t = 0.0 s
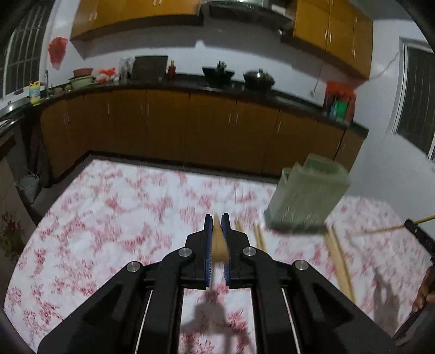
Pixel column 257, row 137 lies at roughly 1.4 m from the camera.
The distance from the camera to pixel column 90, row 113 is 1.2 m.
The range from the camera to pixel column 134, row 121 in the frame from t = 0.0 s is 1.3 m.
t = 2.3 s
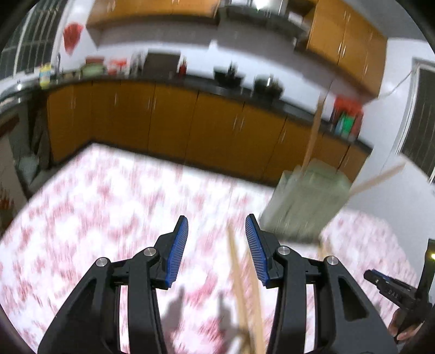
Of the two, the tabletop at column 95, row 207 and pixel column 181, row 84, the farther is pixel column 181, row 84.
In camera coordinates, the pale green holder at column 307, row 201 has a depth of 0.2 m.
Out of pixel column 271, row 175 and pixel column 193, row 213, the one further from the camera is pixel column 271, row 175.
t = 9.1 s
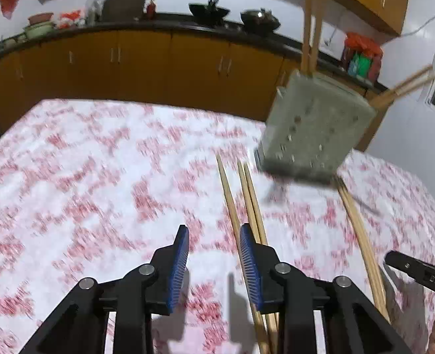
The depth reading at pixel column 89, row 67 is 1.1 m.
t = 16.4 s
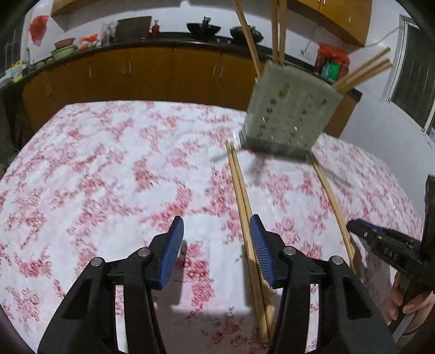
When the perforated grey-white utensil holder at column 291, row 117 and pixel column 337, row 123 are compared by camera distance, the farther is pixel column 337, row 123.
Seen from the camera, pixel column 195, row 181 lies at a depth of 0.2 m.
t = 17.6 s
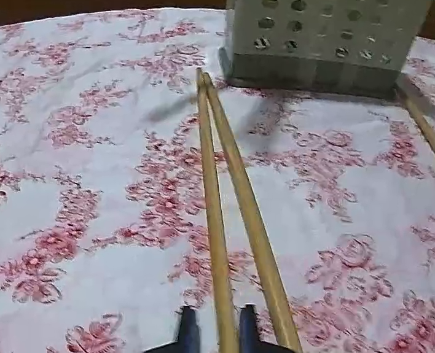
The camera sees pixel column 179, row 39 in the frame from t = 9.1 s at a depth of 1.1 m.
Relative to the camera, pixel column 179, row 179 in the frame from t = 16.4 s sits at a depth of 0.2 m.
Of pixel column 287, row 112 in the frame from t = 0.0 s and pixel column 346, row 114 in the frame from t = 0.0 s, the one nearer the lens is pixel column 287, row 112 in the frame from t = 0.0 s.
